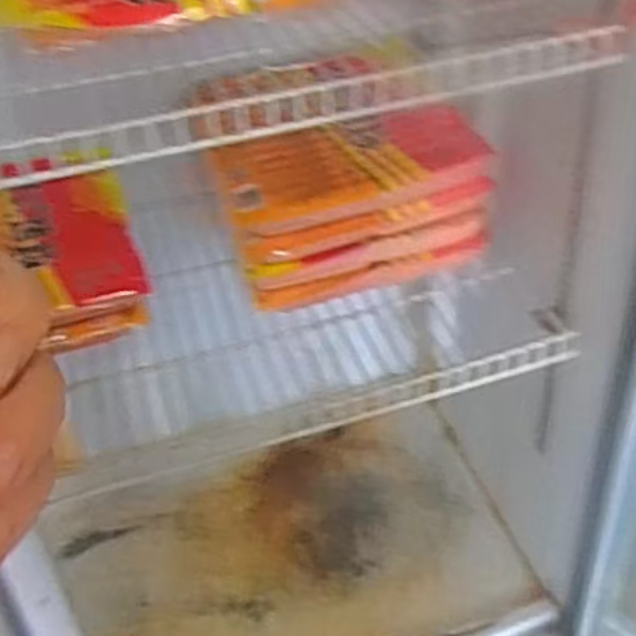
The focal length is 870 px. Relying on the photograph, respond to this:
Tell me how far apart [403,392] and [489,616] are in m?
0.454

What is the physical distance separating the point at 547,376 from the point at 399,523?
0.367 metres

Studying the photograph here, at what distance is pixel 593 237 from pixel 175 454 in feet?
2.544

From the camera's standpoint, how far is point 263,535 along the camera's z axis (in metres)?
1.243

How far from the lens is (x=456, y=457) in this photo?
1310mm

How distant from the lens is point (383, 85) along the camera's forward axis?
1.985 feet

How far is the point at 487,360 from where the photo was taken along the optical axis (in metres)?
0.818

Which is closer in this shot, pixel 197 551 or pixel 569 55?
pixel 569 55

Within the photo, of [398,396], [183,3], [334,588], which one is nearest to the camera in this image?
[183,3]

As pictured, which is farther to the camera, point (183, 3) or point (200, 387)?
point (200, 387)

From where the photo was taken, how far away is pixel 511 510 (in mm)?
1176

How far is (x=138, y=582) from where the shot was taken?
117.1 centimetres

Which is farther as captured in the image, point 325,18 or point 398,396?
point 398,396

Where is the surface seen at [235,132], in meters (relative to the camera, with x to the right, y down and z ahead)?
(-0.056, -0.126, 0.586)

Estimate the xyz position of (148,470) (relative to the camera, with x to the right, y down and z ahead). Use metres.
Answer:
(-0.247, 0.222, 1.318)

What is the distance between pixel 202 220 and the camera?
102.8 cm

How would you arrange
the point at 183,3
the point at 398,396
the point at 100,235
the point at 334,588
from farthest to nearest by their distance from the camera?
the point at 334,588, the point at 100,235, the point at 398,396, the point at 183,3

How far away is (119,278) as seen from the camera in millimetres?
890

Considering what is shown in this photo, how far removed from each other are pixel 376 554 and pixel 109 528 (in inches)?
14.31

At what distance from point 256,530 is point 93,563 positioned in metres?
0.218

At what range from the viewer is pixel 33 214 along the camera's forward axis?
0.947 metres

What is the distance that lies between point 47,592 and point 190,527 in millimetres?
476

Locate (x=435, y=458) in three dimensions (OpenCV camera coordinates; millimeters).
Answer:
(176, 208, 1309)
